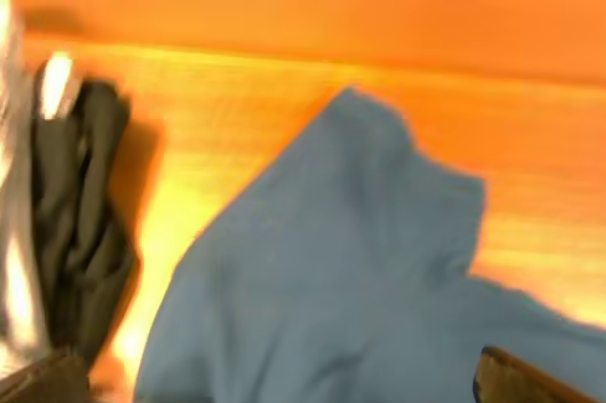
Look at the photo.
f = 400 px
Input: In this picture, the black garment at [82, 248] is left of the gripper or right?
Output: left
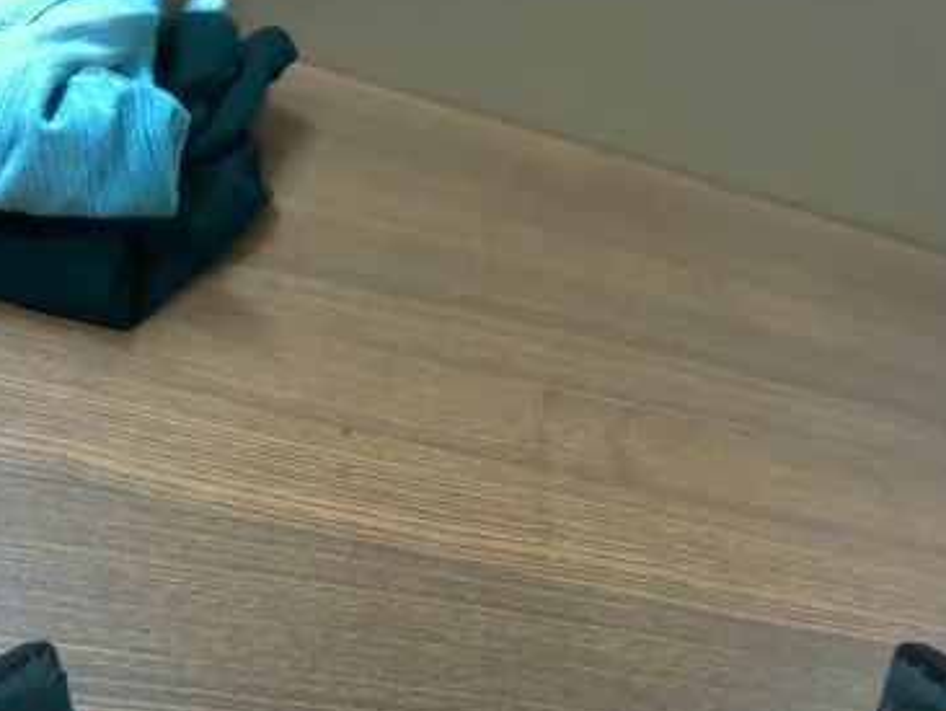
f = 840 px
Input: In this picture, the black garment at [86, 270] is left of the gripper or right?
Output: left
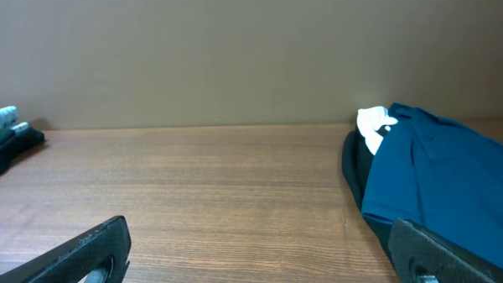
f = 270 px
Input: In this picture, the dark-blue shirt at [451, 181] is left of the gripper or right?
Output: right
